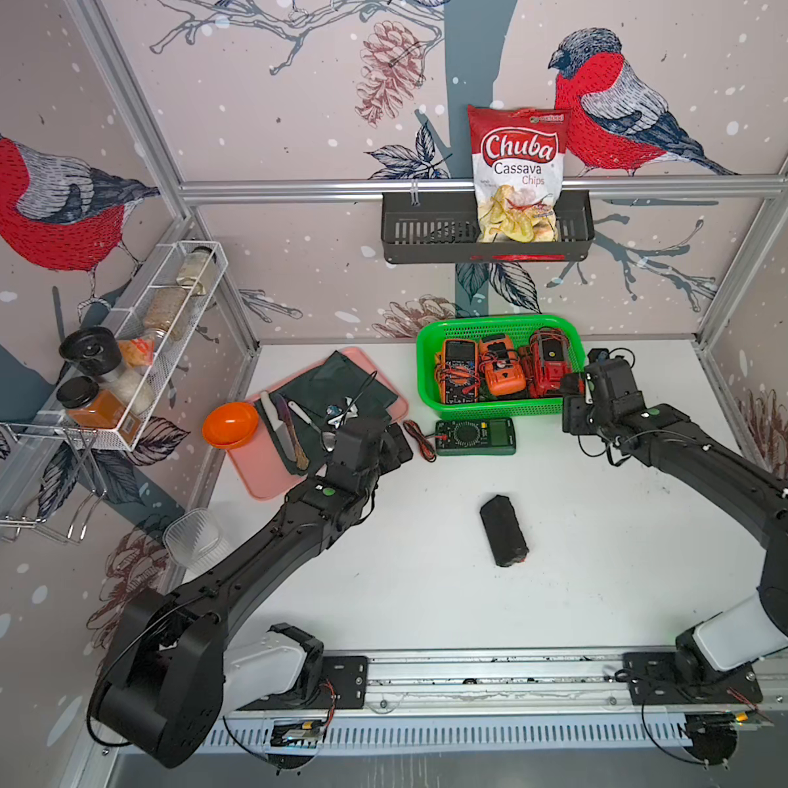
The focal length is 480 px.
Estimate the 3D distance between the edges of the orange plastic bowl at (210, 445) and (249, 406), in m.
0.109
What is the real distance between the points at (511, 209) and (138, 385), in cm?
66.2
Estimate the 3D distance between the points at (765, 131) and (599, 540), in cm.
82.3
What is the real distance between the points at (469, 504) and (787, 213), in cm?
87.5
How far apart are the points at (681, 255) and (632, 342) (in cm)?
23.9
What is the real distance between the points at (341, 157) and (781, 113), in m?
0.811
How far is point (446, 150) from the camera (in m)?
0.927
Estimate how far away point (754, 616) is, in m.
0.539
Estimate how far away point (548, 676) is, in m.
0.765
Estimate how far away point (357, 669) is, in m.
0.756
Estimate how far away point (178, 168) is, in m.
0.917
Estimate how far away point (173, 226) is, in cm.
95.2
